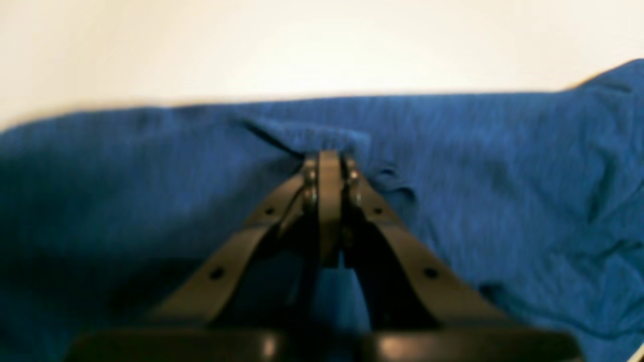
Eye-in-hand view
measured depth of the surface at x=349, y=90: 0.137 m
the surface at x=542, y=77 or the surface at x=435, y=215 in front: the surface at x=435, y=215
the surface at x=58, y=43 camera distance: 0.110 m
the surface at x=509, y=293 to the surface at x=349, y=90 straight line: 0.133 m
